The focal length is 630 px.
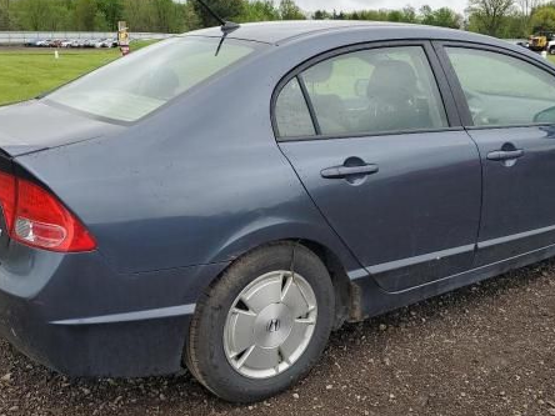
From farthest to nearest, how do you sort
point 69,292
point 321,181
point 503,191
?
point 503,191 > point 321,181 > point 69,292

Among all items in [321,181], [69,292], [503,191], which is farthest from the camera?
[503,191]

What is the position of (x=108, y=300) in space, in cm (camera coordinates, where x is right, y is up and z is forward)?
(-62, -34, 235)

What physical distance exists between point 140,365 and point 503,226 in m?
2.09

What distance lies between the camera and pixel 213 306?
2.53 meters

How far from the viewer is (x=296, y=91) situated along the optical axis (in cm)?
282

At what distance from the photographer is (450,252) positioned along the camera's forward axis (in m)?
3.27

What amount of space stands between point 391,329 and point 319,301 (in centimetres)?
79

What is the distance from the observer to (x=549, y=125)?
12.0 ft

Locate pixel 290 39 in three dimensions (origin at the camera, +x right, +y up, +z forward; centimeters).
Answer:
(6, 79, 296)

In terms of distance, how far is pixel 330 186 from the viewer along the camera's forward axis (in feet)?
8.99

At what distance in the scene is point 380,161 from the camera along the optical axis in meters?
2.90

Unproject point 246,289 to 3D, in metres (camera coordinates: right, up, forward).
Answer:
(-0.12, -0.33, 2.61)

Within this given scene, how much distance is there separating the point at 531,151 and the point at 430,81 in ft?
2.47

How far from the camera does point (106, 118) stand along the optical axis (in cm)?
271

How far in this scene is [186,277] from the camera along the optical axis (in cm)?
244

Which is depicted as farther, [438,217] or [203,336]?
[438,217]

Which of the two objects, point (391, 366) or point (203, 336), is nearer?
point (203, 336)

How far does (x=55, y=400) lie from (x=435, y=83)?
2.38 m

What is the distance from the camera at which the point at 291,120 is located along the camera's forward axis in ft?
9.05

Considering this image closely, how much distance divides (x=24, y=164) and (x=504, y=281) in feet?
9.97

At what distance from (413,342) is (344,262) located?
75 centimetres

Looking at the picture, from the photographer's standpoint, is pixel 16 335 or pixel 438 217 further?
pixel 438 217
